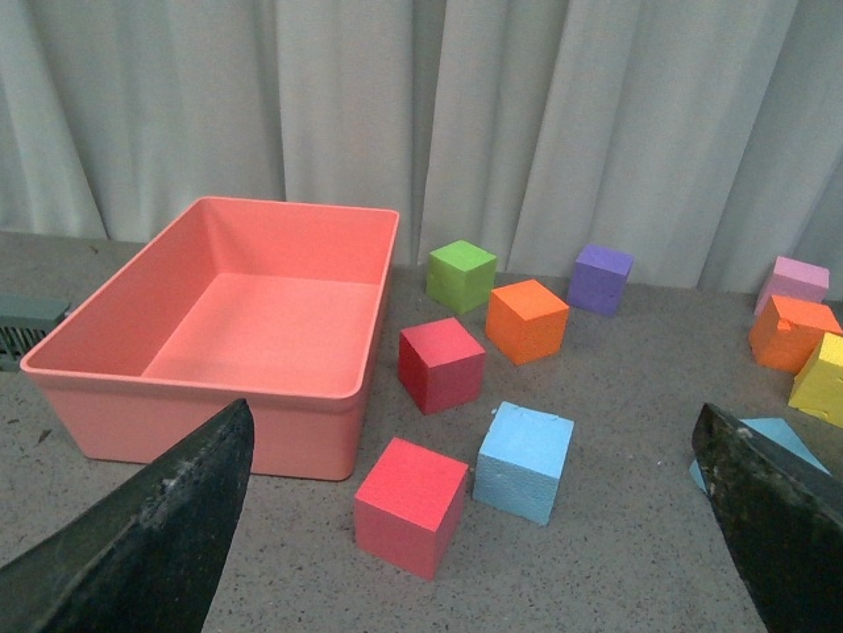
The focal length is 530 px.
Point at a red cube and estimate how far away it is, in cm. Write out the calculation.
Location: (440, 356)
Endpoints: (431, 322), (451, 407)
Size in pixels = sqrt((451 - 431)^2 + (407 - 322)^2) = 87 px
Real size ≈ 8.3 cm
Distance = focal length * real size / size in pixels = 530 * 8.3 / 87 = 50.6 cm
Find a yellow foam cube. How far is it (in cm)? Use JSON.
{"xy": [818, 385], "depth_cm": 50.9}
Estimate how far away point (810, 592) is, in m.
0.07
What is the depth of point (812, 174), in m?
0.63
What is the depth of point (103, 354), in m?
0.44
